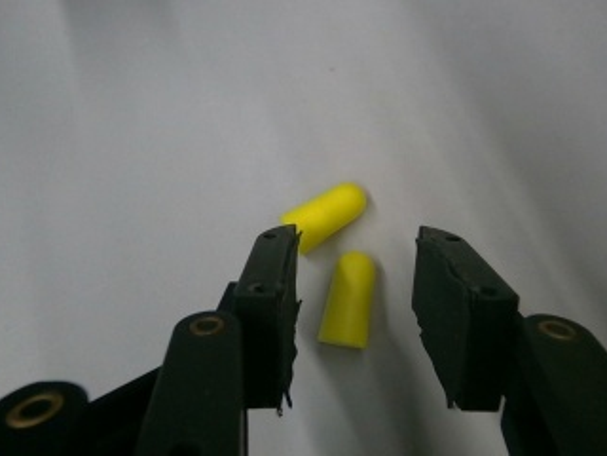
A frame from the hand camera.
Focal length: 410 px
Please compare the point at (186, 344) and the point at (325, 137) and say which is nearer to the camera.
The point at (186, 344) sits closer.
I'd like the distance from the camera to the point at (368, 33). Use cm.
I'd say 14.0cm.
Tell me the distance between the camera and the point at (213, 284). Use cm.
Approximately 12.3cm.
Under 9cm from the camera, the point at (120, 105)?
no
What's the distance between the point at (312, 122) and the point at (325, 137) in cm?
I get 0.7cm.
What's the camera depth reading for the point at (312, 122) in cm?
That's 13.4cm.
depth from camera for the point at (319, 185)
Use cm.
Somewhere near 12.6cm.
